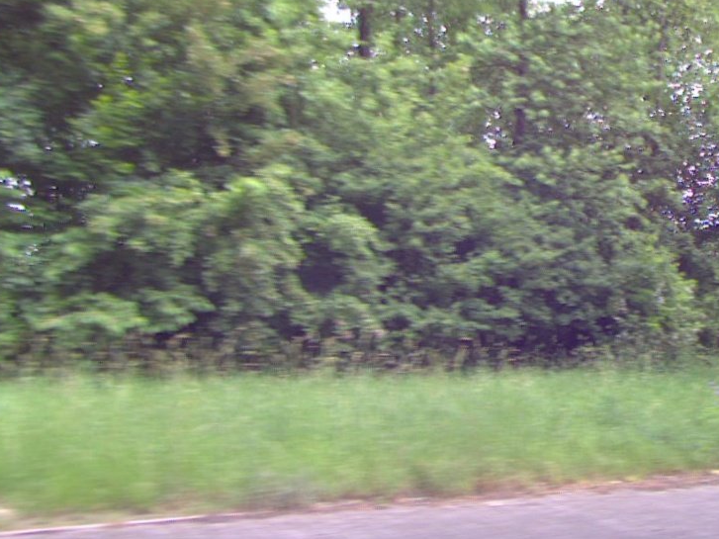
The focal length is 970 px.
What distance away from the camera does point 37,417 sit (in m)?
9.35

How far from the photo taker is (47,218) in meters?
14.8

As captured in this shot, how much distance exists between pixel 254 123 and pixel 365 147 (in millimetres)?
1910

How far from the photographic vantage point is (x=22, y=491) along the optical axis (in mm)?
7836

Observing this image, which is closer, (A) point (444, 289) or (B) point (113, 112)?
(B) point (113, 112)

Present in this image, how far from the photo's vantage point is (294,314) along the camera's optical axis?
1514 cm

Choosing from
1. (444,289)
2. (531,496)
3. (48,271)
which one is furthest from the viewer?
(444,289)

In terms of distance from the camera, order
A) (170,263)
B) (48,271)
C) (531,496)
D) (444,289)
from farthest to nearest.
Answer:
(444,289) → (170,263) → (48,271) → (531,496)

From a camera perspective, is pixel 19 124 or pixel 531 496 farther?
pixel 19 124

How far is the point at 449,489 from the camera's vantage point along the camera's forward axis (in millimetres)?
8003

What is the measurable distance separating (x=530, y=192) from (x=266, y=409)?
11329mm

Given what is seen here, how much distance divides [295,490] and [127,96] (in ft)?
25.2

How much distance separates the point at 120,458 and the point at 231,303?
6078mm

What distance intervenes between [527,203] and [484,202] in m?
0.79

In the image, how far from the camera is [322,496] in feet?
25.1

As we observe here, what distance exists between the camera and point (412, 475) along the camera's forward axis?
8197 mm

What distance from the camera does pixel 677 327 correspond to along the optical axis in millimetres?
19709

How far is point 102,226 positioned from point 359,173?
512cm

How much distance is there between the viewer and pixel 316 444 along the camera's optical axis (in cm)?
861

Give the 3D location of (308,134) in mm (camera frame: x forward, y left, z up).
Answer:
(15790, 761, 2046)

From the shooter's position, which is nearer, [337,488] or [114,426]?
[337,488]

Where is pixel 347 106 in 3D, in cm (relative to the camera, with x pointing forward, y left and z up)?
(1697, 14, 267)

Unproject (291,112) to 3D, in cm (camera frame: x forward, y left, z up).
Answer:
(1708, 109, 256)
